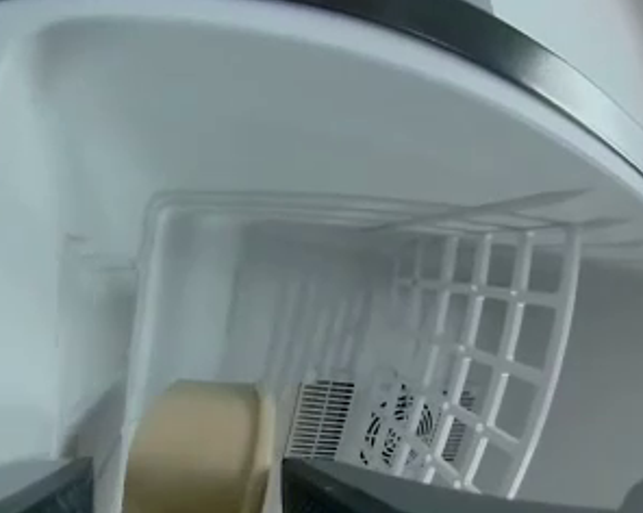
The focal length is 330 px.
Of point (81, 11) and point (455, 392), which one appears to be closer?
point (81, 11)

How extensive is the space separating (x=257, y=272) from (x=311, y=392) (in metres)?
0.118

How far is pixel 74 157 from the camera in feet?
0.269

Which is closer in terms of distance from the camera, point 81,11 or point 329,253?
point 81,11

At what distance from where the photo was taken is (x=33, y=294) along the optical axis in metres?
0.067

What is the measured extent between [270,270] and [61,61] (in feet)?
0.727

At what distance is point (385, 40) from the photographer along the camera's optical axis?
69 millimetres

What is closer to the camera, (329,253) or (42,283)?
(42,283)

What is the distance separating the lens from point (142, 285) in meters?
0.211

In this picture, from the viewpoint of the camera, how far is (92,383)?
0.399 ft

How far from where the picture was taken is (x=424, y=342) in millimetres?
319

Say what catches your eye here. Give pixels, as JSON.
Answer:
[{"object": "white wire shelf", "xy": [483, 327]}, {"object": "container", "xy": [192, 459]}]

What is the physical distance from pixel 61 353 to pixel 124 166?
0.084 meters

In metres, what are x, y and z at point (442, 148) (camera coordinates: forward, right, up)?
(0.110, 0.040, 0.034)

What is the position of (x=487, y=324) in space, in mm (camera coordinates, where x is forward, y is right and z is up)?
(346, 174, -66)

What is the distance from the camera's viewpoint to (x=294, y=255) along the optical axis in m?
0.275

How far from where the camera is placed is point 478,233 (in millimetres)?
200

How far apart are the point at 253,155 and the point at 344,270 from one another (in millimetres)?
174
